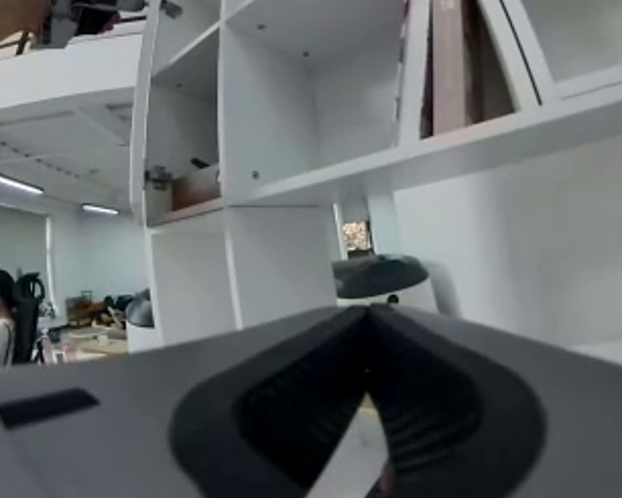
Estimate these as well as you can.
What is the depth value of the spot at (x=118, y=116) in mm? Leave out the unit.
2701
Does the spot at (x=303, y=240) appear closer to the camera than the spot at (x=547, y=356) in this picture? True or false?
false
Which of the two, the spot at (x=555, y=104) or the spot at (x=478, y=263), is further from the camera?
spot at (x=478, y=263)
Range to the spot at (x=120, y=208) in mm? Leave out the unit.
5764
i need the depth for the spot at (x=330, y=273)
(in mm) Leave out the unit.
604
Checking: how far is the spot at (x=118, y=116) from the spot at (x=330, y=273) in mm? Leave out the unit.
3147
